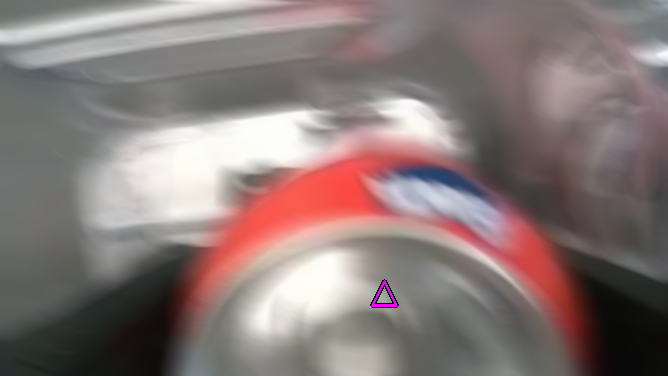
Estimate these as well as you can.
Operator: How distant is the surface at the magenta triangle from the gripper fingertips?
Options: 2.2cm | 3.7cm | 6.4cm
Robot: 3.7cm
